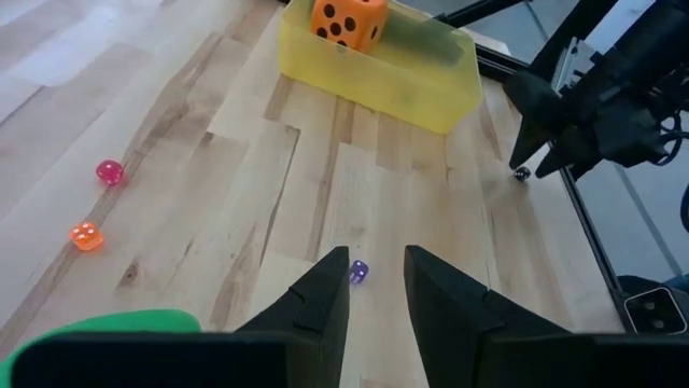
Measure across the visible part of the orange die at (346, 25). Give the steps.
Real span ≈ 10.0 cm
Edges: (311, 25), (383, 25)
Span in the image = 383 - 311 = 72 px
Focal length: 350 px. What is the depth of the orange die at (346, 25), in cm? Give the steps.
Depth = focal length · real span / span in the image = 350 · 10.0 / 72 = 48.6 cm
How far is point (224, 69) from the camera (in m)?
0.406
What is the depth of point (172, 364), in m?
0.035
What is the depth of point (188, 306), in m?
0.240
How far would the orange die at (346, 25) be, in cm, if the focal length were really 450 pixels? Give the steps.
Depth = focal length · real span / span in the image = 450 · 10.0 / 72 = 62.5 cm
